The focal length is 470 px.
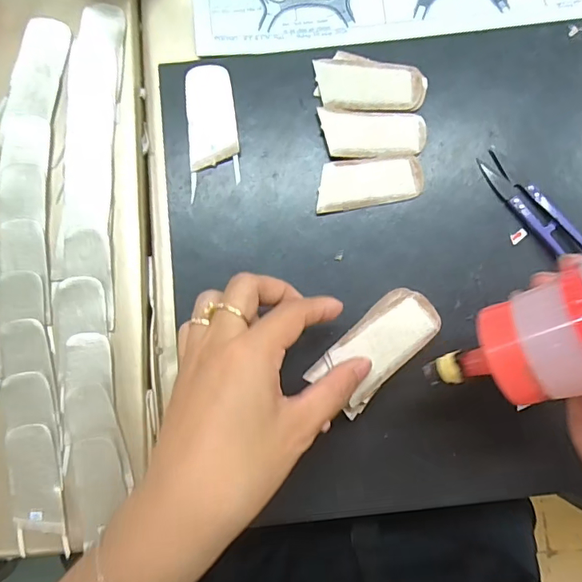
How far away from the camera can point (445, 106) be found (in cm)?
31.0

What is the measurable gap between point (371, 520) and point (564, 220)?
0.259 m

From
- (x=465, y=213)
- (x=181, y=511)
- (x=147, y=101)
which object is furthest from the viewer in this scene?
(x=147, y=101)

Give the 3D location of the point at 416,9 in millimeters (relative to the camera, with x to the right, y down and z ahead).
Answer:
(91, -203, 338)

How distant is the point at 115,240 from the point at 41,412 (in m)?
0.122

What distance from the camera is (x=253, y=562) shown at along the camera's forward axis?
0.361 meters

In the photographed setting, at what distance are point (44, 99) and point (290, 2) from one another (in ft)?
0.617

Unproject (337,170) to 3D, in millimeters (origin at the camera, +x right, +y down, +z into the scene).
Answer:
(30, -78, 305)

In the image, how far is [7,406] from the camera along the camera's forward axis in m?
0.303

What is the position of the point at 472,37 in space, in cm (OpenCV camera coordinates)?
(12.4, -17.3, 31.9)

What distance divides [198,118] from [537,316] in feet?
0.776

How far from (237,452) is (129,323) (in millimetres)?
158

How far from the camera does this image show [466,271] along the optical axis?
0.300 meters

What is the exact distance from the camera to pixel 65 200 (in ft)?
1.040

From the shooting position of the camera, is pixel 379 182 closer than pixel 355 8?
Yes

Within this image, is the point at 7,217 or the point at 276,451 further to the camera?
the point at 7,217

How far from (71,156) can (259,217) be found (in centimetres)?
13.9

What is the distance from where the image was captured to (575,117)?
0.304 m

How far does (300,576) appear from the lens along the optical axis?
34.5cm

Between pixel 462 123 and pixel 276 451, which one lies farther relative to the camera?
pixel 462 123

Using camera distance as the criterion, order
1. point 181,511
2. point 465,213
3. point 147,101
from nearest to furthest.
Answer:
point 181,511 < point 465,213 < point 147,101

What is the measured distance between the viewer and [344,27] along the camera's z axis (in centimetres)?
33.8

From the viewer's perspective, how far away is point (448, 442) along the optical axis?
292mm
